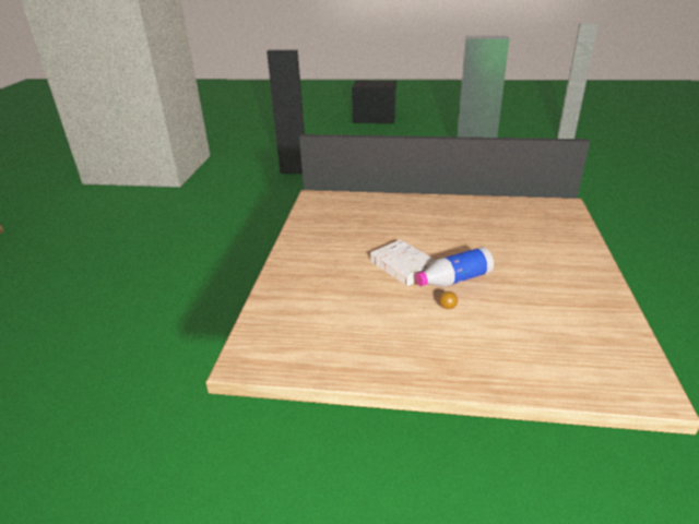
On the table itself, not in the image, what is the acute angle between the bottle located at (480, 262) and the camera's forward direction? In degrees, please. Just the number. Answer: 66
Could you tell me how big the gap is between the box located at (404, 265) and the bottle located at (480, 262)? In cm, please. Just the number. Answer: 1.1
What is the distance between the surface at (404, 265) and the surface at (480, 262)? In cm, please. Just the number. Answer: 16.1
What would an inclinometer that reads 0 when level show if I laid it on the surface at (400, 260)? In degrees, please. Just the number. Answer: 0
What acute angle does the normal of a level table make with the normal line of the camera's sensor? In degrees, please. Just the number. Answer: 57
